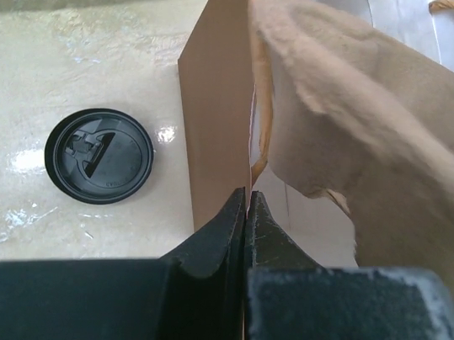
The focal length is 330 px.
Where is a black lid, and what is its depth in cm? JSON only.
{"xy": [99, 150], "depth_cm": 32.3}
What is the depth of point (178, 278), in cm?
3.9
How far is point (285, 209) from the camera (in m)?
0.367
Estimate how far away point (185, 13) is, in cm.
39.4
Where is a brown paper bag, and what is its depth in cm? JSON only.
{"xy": [419, 154], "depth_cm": 6.3}
